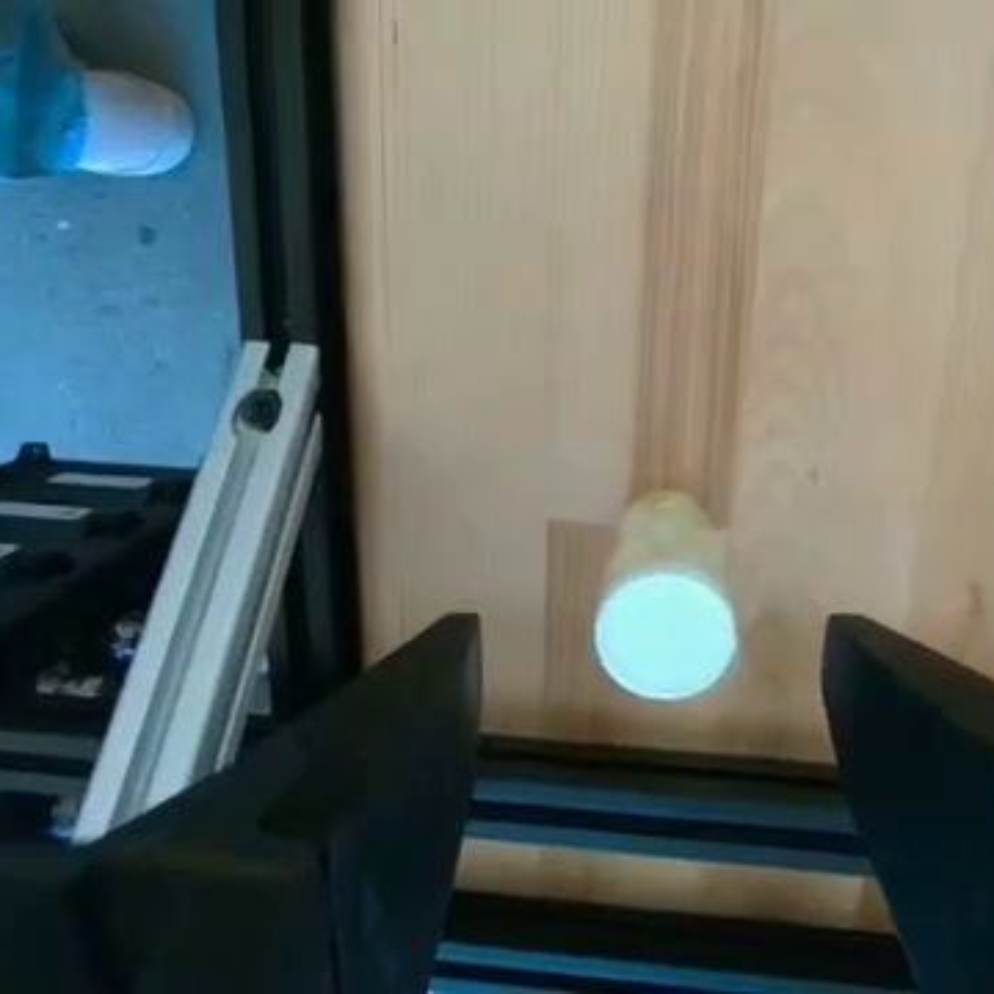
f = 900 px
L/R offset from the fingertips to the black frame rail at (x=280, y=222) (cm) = 8.5 left
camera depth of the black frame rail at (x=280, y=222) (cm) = 21.6
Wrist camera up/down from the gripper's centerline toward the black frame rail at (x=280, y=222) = up
